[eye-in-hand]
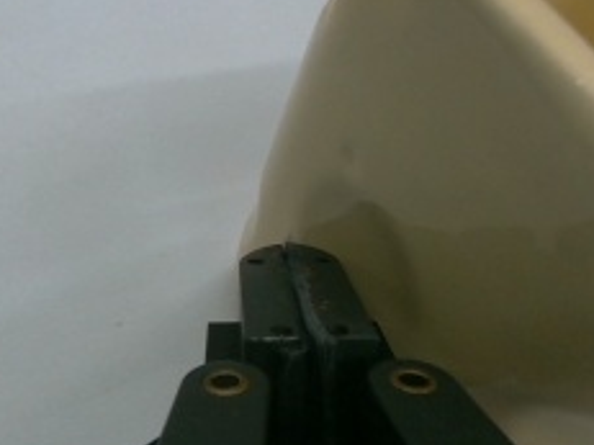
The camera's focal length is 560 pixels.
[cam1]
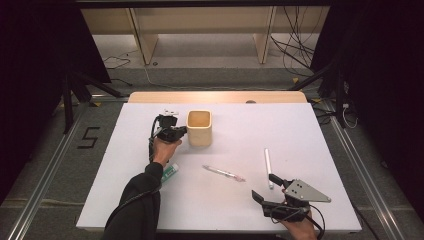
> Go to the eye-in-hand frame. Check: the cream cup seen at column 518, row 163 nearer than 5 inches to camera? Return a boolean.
True
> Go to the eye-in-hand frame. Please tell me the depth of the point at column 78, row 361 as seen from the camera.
Roughly 5.4 inches.
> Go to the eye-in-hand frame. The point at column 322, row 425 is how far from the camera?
Approximately 3.1 inches.
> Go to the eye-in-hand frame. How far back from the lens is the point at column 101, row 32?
8.3 inches.
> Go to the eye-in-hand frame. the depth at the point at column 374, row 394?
That's 2.7 inches.
